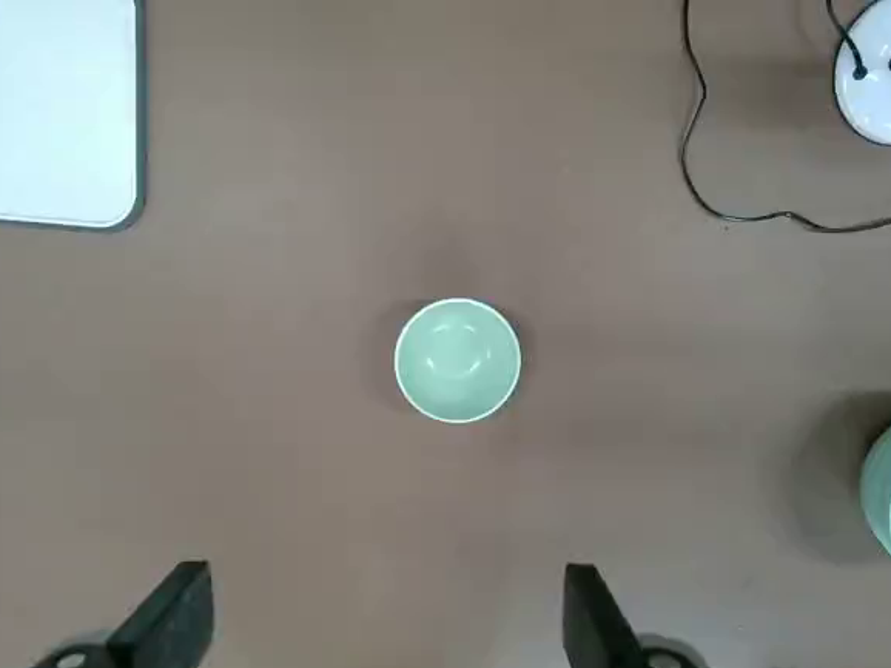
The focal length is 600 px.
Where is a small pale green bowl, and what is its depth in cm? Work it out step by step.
Position in the image: (457, 355)
Edges: (395, 360), (520, 360)
Apparent size = 520 − 395 = 125 px
Actual size ≈ 12.1 cm
Distance from the camera = focal length × actual size / apparent size = 600 × 12.1 / 125 = 58.1 cm
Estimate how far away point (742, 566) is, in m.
0.669
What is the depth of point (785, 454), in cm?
64.4
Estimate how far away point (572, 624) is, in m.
0.133
